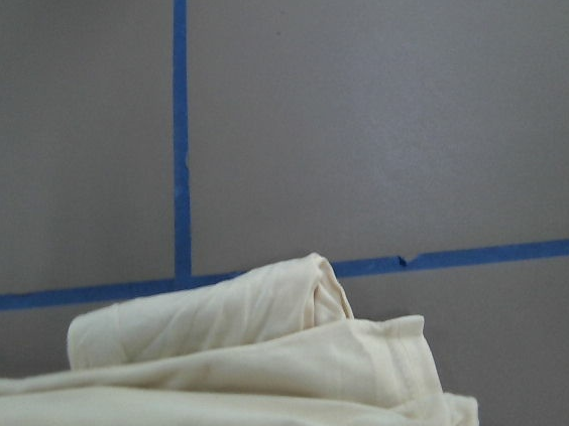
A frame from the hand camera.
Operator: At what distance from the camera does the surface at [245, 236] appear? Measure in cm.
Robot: Around 28.2 cm.
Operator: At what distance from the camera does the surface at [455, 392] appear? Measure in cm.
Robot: Around 24.0 cm.
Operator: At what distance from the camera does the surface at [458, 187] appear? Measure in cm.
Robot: Around 28.7 cm.
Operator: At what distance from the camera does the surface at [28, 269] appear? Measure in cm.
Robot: Around 28.0 cm.
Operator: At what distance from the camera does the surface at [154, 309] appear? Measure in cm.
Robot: Around 25.0 cm.
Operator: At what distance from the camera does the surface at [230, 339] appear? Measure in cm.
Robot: Around 24.8 cm.
